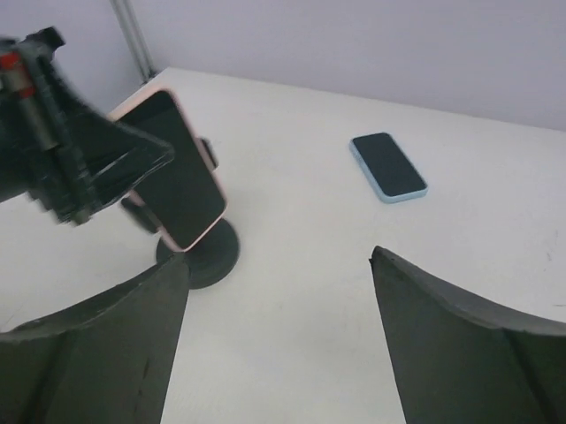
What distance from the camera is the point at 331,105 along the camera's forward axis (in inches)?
26.66

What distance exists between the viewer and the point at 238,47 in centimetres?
73.0

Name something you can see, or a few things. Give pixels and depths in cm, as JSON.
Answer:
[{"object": "pink phone", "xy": [177, 172], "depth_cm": 29.2}]

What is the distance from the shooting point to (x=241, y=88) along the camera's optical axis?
0.748 m

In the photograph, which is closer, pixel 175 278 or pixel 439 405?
pixel 439 405

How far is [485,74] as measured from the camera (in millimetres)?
572

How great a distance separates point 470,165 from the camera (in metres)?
0.541

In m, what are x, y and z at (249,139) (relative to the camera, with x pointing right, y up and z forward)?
(-0.062, 0.141, 0.628)

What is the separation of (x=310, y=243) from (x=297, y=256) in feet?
0.091

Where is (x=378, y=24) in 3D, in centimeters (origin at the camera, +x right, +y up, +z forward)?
(16.1, 33.0, 58.5)

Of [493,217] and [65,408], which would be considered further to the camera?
[493,217]

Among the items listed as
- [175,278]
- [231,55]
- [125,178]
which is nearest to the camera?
[175,278]

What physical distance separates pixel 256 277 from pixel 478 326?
382 mm

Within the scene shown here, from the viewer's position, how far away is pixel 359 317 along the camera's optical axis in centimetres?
39.5

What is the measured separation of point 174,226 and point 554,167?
0.563 m

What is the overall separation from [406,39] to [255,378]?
57.4 centimetres

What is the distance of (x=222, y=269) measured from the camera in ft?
1.408

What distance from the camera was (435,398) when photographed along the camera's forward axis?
8.9cm
